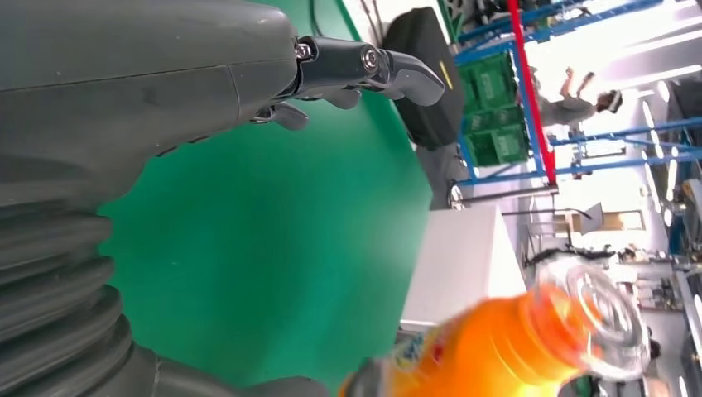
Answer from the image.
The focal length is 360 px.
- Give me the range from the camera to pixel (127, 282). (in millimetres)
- 292 mm
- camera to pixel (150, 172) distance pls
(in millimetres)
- 320 mm
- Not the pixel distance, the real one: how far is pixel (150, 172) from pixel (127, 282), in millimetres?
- 97 mm
